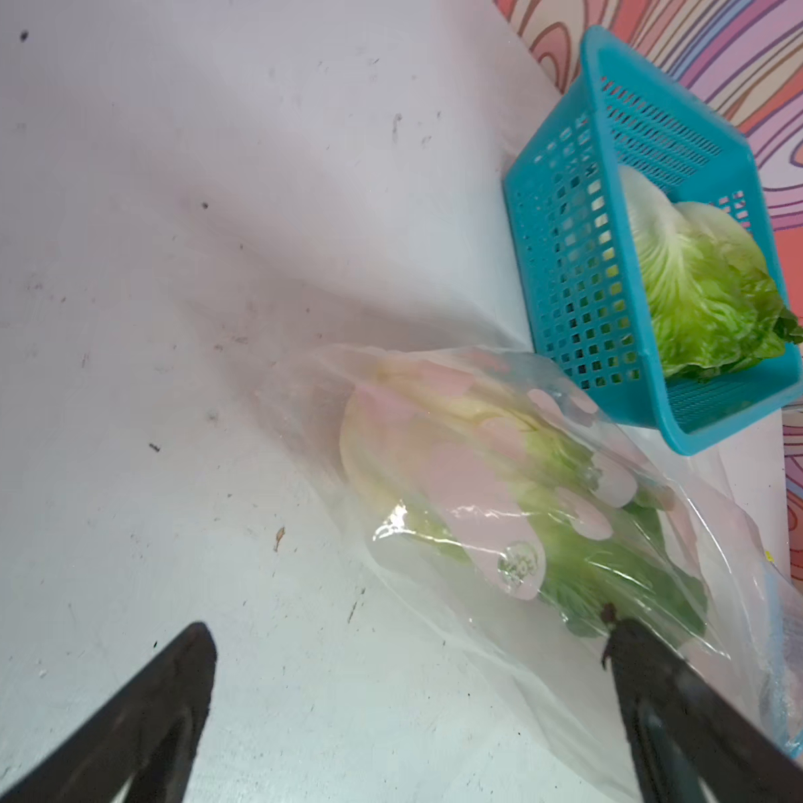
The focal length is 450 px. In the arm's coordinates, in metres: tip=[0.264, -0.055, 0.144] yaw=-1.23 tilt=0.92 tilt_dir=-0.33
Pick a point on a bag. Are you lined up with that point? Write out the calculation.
Bag: pixel (482, 433)
Where the gripper would land if lowered straight down: (217, 567)
Gap right in the picture ≈ 0.095 m
Gap up in the picture ≈ 0.056 m
Picture right, in the arm's axes = (cos(yaw), sin(yaw)) = (cos(-1.23), sin(-1.23)) = (0.334, -0.942)
Picture up, in the arm's axes = (-sin(yaw), cos(yaw)) = (0.942, 0.334)
Move = gap right · picture right + gap up · picture up = 0.095 · (0.334, -0.942) + 0.056 · (0.942, 0.334) = (0.084, -0.071) m
New position = tip + move = (0.264, -0.055) + (0.084, -0.071) = (0.348, -0.126) m
Length of the move = √(0.084² + (-0.071)²) = 0.110 m
Lined up (within 0.02 m)? 0.110 ≥ 0.02, so no
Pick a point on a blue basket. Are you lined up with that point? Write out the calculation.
Blue basket: pixel (625, 118)
Where the gripper would land if lowered straight down: (217, 567)
Gap right in the picture ≈ 0.273 m
Gap up in the picture ≈ 0.310 m
Picture right, in the arm's axes = (cos(yaw), sin(yaw)) = (cos(-1.23), sin(-1.23)) = (0.334, -0.942)
Picture up, in the arm's axes = (-sin(yaw), cos(yaw)) = (0.942, 0.334)
Move = gap right · picture right + gap up · picture up = 0.273 · (0.334, -0.942) + 0.310 · (0.942, 0.334) = (0.383, -0.154) m
New position = tip + move = (0.264, -0.055) + (0.383, -0.154) = (0.647, -0.209) m
Length of the move = √(0.383² + (-0.154)²) = 0.413 m
Lined up (within 0.02 m)? 0.413 ≥ 0.02, so no
